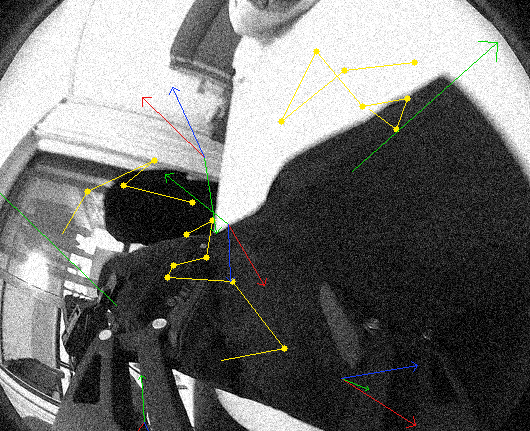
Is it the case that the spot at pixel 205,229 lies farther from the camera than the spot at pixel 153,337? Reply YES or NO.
YES

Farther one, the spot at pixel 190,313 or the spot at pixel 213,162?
the spot at pixel 213,162

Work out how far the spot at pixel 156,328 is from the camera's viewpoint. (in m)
0.07 m

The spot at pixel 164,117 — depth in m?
1.87 m

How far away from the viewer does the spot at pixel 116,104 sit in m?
1.51 m

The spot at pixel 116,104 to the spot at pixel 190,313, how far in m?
2.63 m

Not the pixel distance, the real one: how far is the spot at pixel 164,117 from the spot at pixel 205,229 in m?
1.61 m

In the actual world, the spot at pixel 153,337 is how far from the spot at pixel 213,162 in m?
2.10 m

